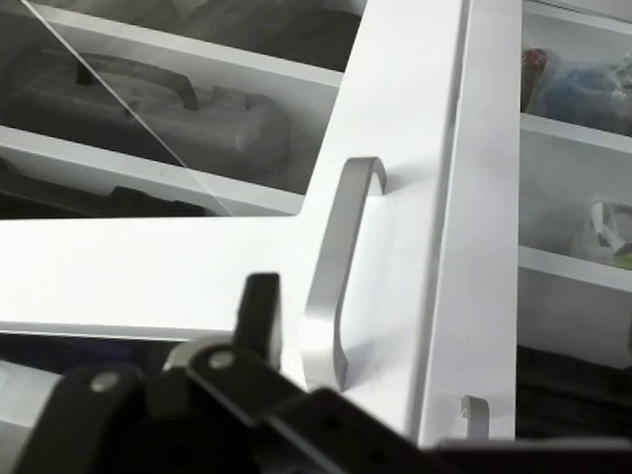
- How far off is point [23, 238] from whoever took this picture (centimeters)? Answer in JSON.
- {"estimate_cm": 33.2}
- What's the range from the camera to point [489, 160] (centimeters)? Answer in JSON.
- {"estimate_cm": 62.4}
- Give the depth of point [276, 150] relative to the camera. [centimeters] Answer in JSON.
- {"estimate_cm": 78.2}
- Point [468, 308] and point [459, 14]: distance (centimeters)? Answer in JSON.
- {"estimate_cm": 22.5}
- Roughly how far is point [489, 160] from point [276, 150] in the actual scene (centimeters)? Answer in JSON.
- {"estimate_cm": 26.7}
